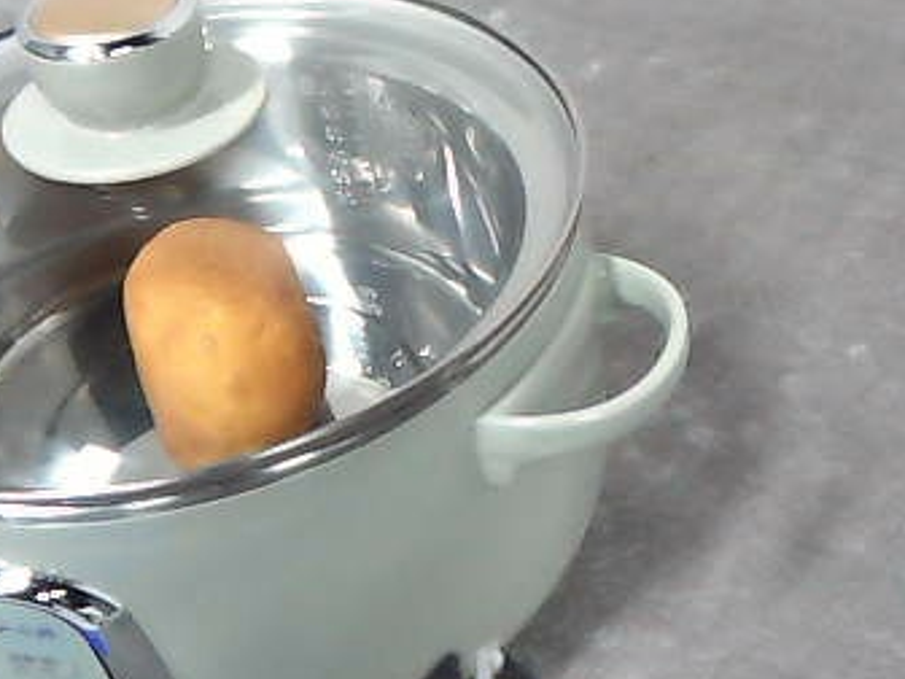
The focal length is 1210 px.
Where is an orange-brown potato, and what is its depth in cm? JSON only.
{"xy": [219, 316], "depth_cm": 34.8}
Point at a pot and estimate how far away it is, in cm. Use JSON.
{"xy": [98, 607], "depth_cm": 28.0}
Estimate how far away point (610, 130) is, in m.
0.588
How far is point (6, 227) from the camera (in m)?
0.394
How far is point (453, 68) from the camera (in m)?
0.380
